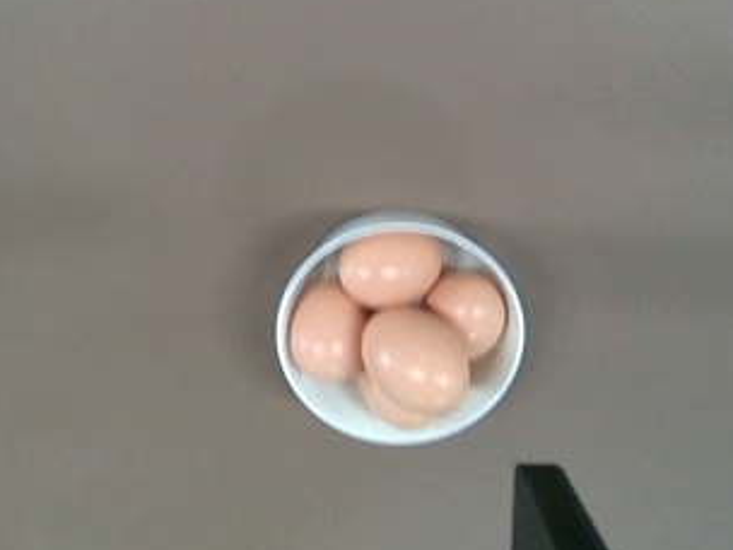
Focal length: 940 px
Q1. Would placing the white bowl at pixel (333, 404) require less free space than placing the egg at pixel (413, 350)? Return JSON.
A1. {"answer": "no"}

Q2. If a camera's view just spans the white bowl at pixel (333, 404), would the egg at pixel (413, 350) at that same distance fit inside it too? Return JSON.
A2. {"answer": "yes"}

